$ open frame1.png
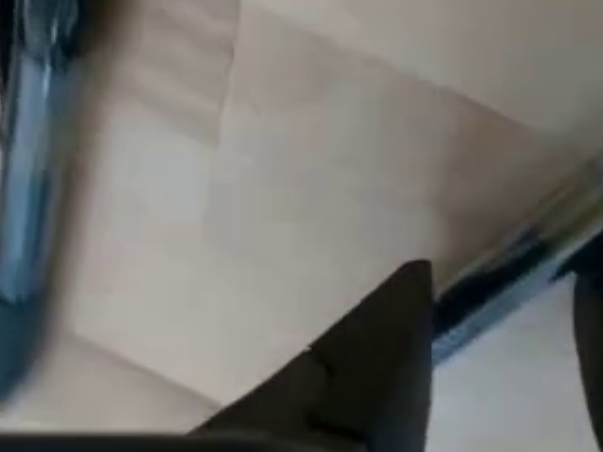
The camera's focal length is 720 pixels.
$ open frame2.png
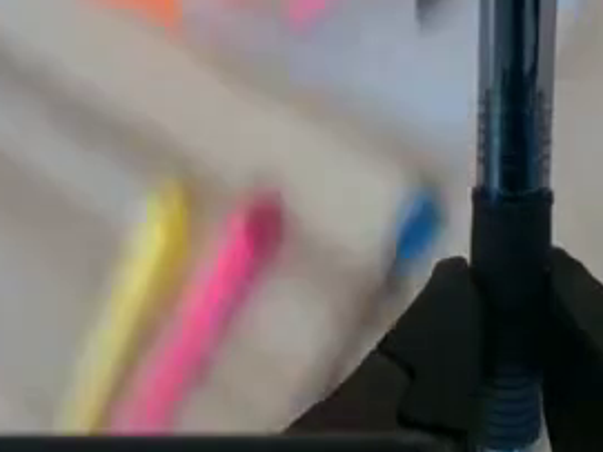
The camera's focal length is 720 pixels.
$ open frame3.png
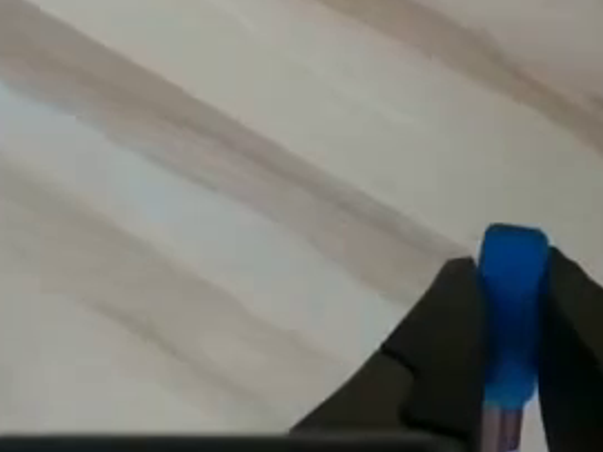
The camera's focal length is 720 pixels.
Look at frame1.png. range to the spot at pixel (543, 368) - 4 in
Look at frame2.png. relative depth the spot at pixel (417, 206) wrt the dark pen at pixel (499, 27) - 6 in
